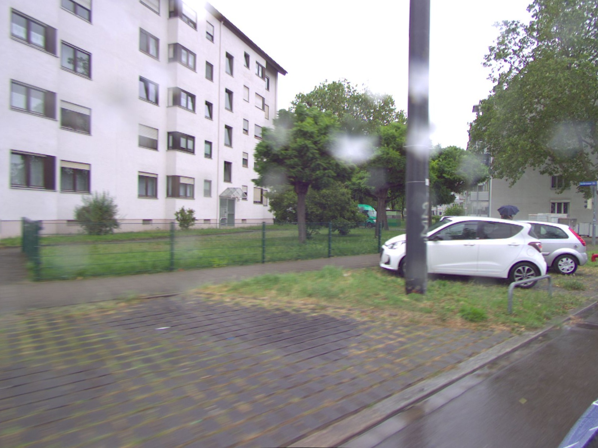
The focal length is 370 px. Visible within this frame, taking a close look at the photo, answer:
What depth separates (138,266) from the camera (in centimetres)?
836

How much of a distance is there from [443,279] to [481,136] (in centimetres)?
3634

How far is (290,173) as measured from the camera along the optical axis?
1178 centimetres

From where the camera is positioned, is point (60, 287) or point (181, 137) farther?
point (181, 137)

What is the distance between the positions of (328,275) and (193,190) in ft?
66.4

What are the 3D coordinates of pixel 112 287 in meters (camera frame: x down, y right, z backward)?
(1.07, -3.27, -6.59)

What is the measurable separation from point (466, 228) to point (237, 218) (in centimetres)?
2422

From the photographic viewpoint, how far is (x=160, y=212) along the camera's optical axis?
78.3ft

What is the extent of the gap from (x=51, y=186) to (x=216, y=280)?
530 inches

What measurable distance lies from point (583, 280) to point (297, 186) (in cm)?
871

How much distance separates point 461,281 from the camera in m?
8.30

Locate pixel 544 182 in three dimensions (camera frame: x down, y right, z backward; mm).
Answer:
(-4289, 25963, -38620)

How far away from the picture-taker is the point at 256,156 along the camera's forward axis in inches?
530

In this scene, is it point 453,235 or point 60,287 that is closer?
point 60,287

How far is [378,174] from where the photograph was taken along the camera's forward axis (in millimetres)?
15381

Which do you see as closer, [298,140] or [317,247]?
[298,140]

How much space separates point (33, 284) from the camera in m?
6.54

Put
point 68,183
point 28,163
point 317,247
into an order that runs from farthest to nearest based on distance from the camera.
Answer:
point 68,183, point 28,163, point 317,247

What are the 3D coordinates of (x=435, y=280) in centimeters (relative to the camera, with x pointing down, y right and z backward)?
(115, 287, -774)

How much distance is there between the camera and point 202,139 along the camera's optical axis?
26341 mm

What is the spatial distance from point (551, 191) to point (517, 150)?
519 inches

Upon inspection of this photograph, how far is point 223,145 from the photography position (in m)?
28.7

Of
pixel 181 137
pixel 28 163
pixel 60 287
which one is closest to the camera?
pixel 60 287
